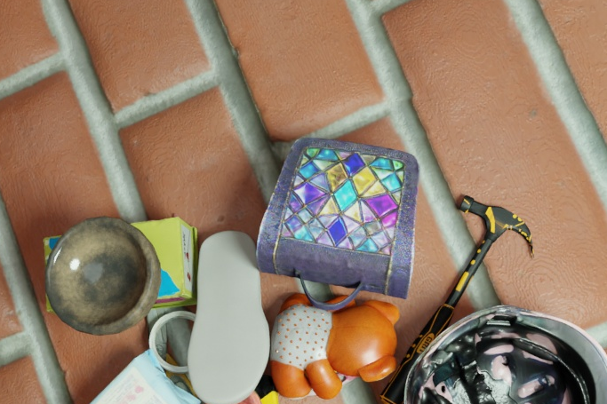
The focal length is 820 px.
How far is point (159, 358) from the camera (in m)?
1.194
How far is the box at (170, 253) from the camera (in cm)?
120.4
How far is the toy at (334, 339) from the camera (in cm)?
112.1
